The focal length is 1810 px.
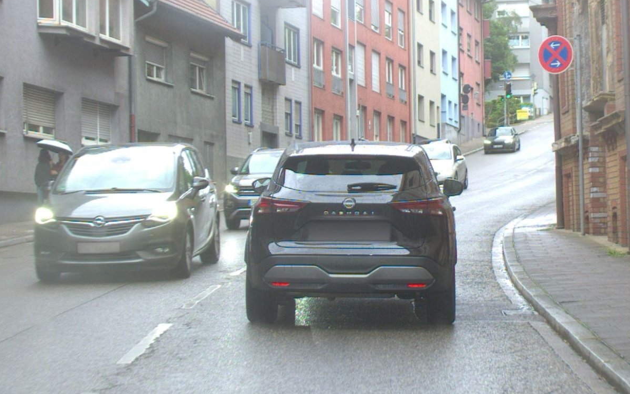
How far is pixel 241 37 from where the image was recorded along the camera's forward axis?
57462 millimetres

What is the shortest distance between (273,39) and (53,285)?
134 feet

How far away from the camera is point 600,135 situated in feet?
91.8

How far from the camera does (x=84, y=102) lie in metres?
43.1

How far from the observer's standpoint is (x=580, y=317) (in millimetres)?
15303

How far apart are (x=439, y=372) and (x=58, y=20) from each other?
1187 inches

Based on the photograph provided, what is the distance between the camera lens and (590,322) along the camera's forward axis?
15.0 metres

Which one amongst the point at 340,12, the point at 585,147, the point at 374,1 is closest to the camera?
the point at 585,147

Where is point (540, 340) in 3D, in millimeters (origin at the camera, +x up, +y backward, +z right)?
(-1150, -14562, 1816)

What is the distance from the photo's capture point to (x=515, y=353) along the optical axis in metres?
14.0

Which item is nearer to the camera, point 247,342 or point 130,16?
point 247,342

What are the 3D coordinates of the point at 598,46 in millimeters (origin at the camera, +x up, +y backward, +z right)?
(2343, -28335, 4443)

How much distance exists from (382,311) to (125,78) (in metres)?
32.1

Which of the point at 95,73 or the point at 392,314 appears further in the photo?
the point at 95,73

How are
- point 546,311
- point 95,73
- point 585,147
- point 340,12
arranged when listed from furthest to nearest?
point 340,12
point 95,73
point 585,147
point 546,311

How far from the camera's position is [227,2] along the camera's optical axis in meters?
56.9

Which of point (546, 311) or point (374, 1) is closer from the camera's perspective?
point (546, 311)

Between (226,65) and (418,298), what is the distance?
41.4 meters

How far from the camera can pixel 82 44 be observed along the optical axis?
142 feet

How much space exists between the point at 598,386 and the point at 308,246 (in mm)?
3462

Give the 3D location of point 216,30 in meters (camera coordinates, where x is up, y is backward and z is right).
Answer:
(4.97, -54.40, -2.96)

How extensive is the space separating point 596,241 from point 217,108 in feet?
95.7

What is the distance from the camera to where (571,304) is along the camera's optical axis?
55.0 feet
